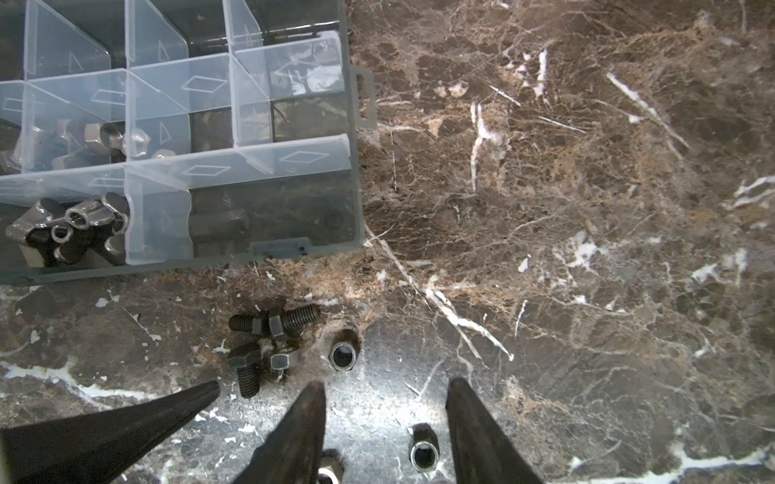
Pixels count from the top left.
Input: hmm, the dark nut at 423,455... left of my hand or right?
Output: right
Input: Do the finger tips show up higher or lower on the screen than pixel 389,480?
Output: higher
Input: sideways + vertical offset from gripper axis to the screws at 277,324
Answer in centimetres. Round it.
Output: left 8 cm, then down 5 cm
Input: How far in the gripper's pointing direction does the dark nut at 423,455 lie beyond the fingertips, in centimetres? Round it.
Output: about 5 cm
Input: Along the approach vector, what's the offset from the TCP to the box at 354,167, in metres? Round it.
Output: about 0.12 m
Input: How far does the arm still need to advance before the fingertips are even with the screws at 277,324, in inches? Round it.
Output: about 4 in
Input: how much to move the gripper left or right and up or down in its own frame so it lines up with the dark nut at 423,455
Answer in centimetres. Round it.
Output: right 3 cm, then down 13 cm
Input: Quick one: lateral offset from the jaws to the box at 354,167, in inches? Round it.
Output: left 1 in
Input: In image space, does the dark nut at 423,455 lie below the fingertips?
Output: yes
